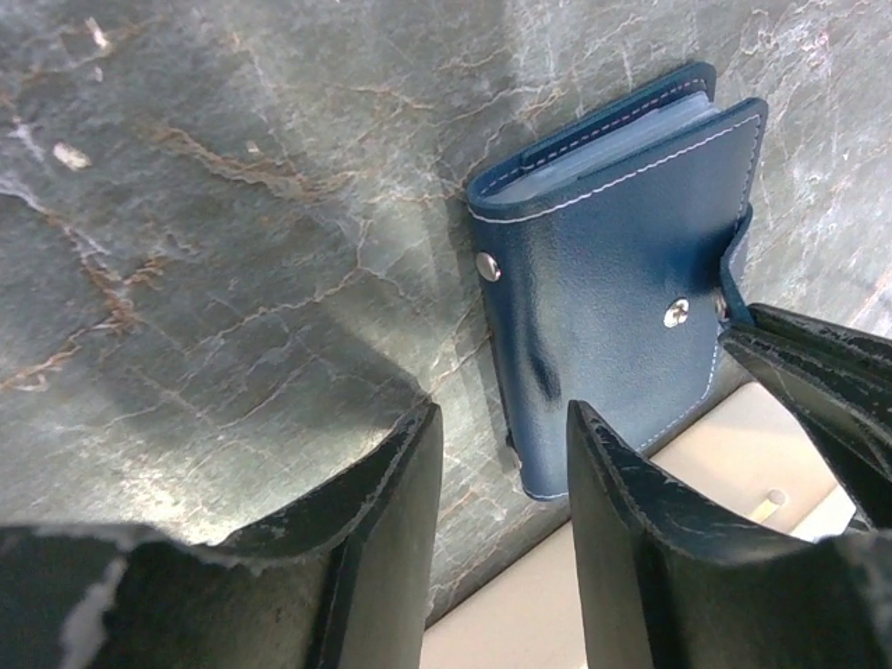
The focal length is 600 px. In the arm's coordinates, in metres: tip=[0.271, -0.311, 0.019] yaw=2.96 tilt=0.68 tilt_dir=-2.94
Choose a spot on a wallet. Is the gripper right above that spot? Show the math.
Wallet: pixel (611, 209)
Where the gripper would land: (475, 388)
Offset right in the picture ≈ 0.023 m
Offset up in the picture ≈ 0.050 m
Picture right, in the arm's axes = (cos(yaw), sin(yaw)) = (cos(2.96), sin(2.96)) = (-0.984, 0.181)
Picture up, in the arm's axes = (-sin(yaw), cos(yaw)) = (-0.181, -0.984)
Move = offset right × picture right + offset up × picture up = 0.023 × (-0.984, 0.181) + 0.050 × (-0.181, -0.984) = (-0.032, -0.045) m
Target = tip + move = (0.271, -0.311) + (-0.032, -0.045) = (0.239, -0.356) m
Length of the move = √((-0.032)² + (-0.045)²) = 0.055 m
Lined up (within 0.02 m)? 0.055 ≥ 0.02, so no
